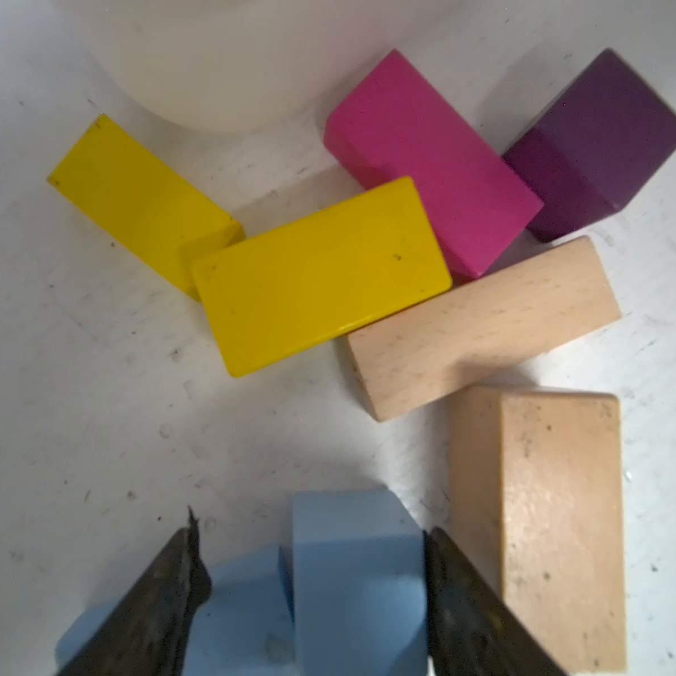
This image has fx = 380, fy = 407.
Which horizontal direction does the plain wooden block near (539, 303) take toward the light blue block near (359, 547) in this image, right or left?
left
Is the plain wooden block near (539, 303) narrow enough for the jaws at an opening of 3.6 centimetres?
yep
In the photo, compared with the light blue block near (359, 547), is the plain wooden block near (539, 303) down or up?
up
